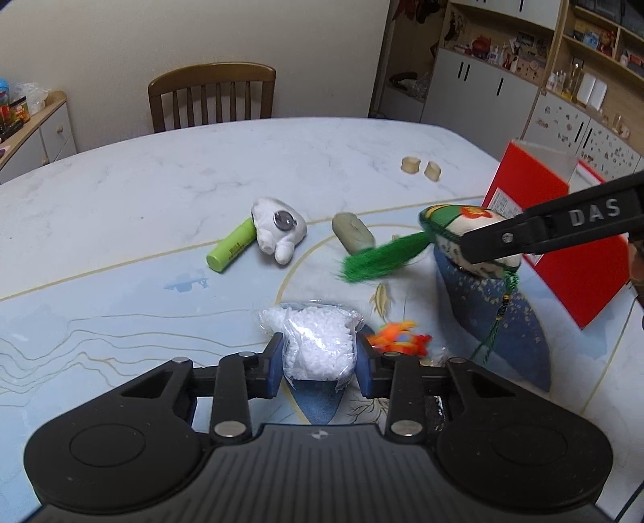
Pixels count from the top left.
in the frame, does the red box seen at (578, 282) sit left or right of the green tube?
Answer:
Right.
Which way along the image's horizontal axis does the red box seen at (578, 282) need to go to meet the white plush toy? Reply with left or right.
Answer:
Left.
Is the white plush toy too wide for the jaws at an opening of 1 in?
Answer:
Yes.
